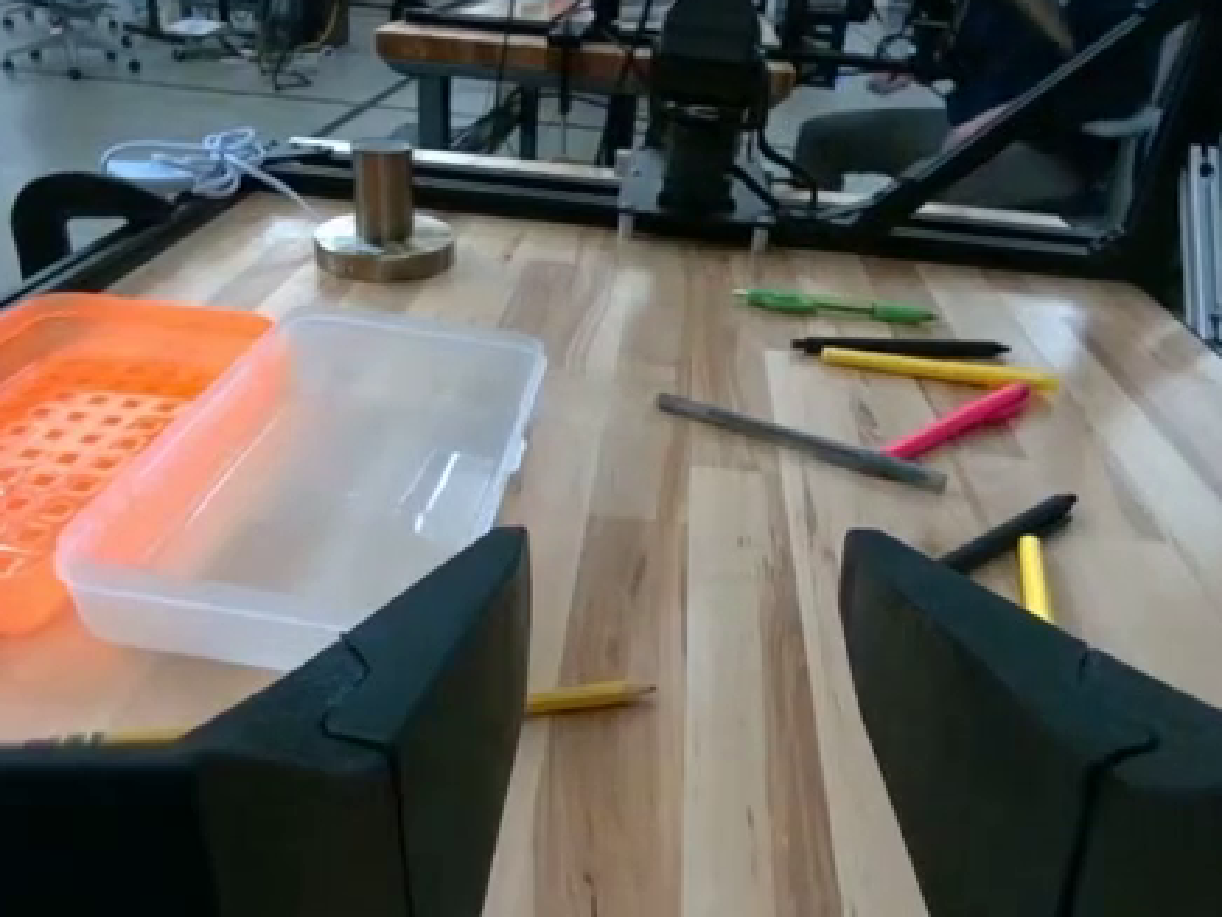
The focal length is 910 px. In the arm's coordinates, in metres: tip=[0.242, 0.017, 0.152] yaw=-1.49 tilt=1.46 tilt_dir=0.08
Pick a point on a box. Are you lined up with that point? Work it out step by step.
Box: pixel (318, 480)
Going straight down, the gripper lands: below the image
Error right in the image ~ -0.134 m
Error up in the image ~ 0.254 m
Image right, in the arm's axes = (cos(yaw), sin(yaw)) = (cos(-1.49), sin(-1.49)) = (0.081, -0.997)
Image up, in the arm's axes = (-sin(yaw), cos(yaw)) = (0.997, 0.081)
Move = error right * image right + error up * image up = -0.134 * (0.081, -0.997) + 0.254 * (0.997, 0.081) = (0.242, 0.154) m
Goal = tip + move = (0.242, 0.017) + (0.242, 0.154) = (0.484, 0.171) m
Distance to move = sqrt(0.242**2 + 0.154**2) = 0.287 m
Lined up (within 0.02 m)? 0.287 >= 0.02, so no
